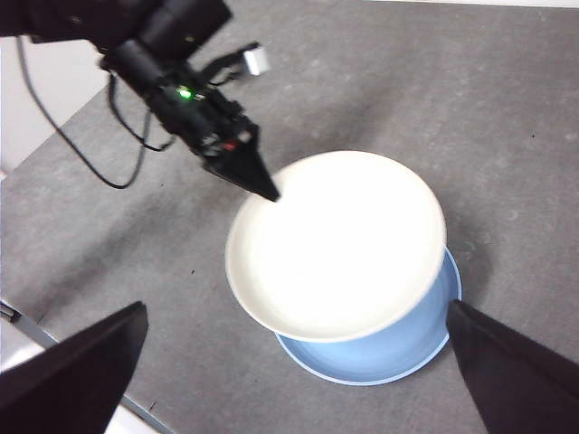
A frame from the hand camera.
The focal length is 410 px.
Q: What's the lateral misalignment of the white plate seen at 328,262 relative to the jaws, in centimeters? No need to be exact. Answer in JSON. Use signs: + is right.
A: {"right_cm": 3}
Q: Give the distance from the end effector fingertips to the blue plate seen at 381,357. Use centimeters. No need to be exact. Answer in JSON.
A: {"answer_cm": 31}
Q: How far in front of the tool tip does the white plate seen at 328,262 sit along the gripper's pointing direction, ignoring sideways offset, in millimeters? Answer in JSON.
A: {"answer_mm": 225}
